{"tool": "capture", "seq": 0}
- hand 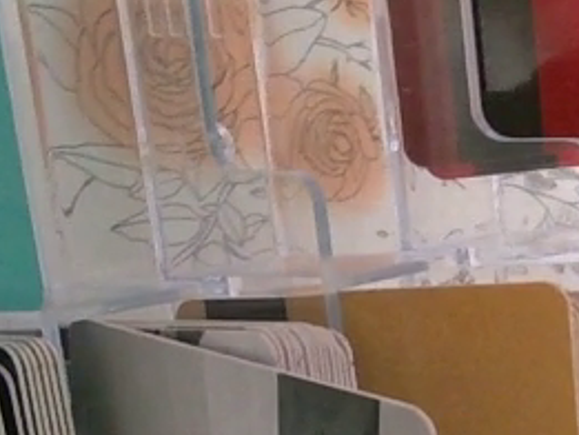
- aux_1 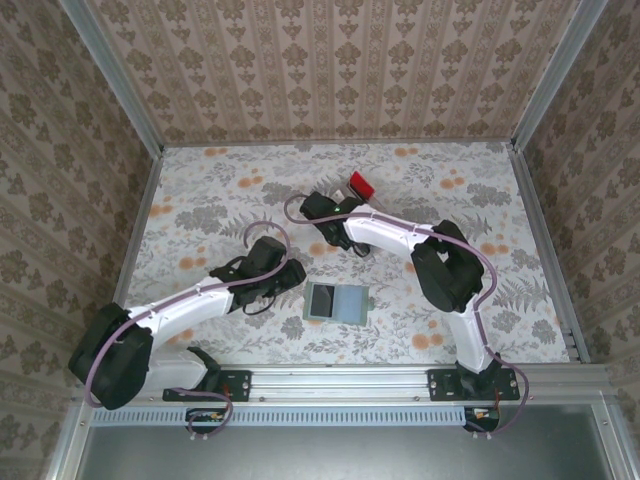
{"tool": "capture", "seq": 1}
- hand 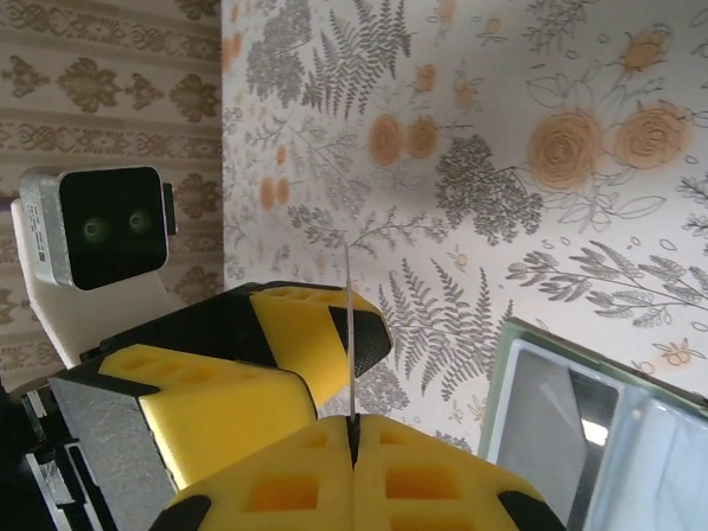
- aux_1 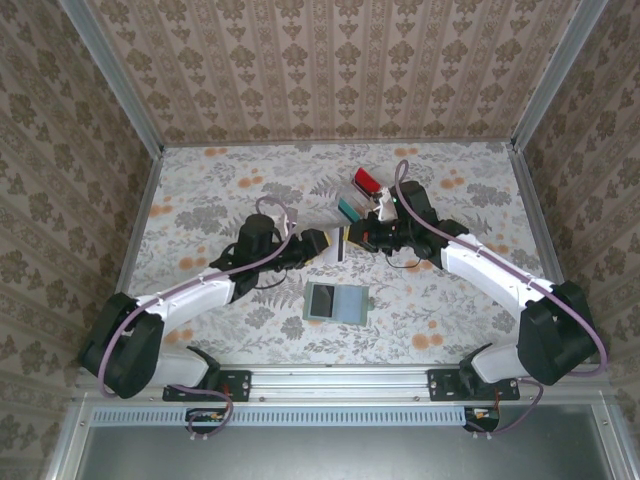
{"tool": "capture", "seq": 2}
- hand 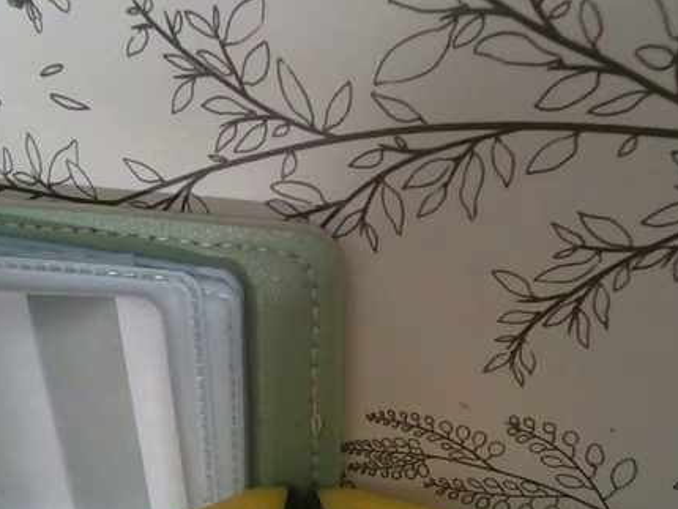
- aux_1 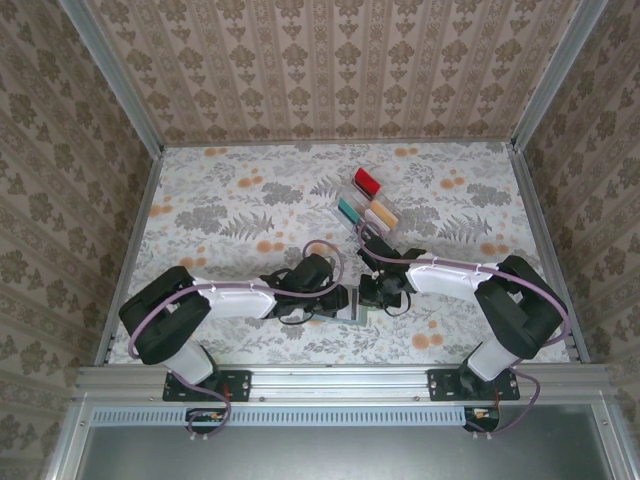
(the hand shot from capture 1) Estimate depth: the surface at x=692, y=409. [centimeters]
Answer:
19.8 centimetres.
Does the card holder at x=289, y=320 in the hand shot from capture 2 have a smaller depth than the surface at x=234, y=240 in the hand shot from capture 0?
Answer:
Yes.
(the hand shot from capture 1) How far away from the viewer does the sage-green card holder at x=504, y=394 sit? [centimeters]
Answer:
27.5 centimetres.
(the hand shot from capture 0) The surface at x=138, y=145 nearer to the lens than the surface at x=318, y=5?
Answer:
Yes.
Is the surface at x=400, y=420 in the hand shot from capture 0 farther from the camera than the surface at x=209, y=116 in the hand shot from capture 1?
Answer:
No.
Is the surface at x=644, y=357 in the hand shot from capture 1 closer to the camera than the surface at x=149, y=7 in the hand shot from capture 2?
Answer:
No.
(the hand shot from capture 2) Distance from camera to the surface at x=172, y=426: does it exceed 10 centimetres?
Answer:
No.
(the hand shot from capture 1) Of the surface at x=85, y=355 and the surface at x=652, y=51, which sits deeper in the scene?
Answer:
The surface at x=652, y=51.
